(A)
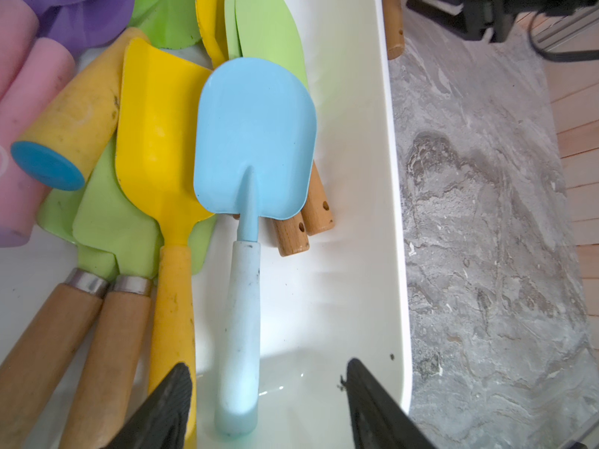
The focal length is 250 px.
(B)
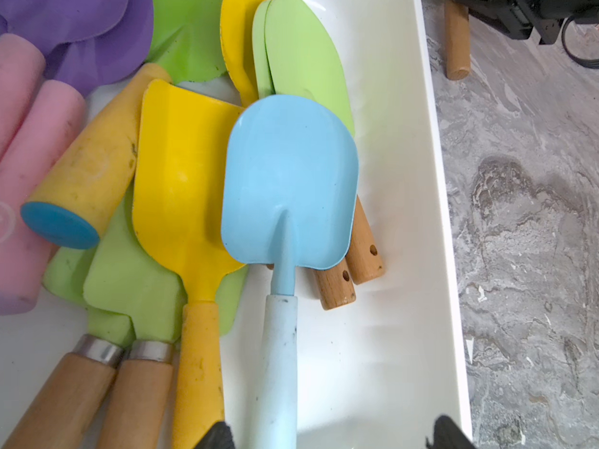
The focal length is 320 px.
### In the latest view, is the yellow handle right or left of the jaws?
left

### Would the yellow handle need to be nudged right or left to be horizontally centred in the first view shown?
right

